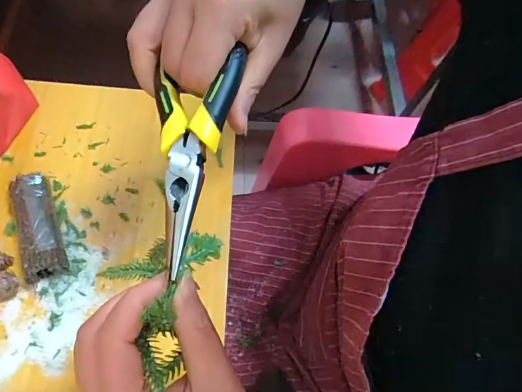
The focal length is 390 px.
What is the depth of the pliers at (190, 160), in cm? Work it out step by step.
Edge pixels: (245, 46), (171, 283)
Actual size across the view ≈ 12.7 cm
Size in pixels = √((245 - 171)² + (283 - 46)²) = 248 px
Distance from the camera = focal length · actual size / size in pixels = 390 · 12.7 / 248 = 20.0 cm
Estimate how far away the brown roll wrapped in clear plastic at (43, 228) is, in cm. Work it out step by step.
Edge pixels: (24, 174), (47, 276)
Actual size across the view ≈ 10.2 cm
Size in pixels = √((47 - 24)² + (276 - 174)²) = 105 px
Distance from the camera = focal length · actual size / size in pixels = 390 · 10.2 / 105 = 37.9 cm
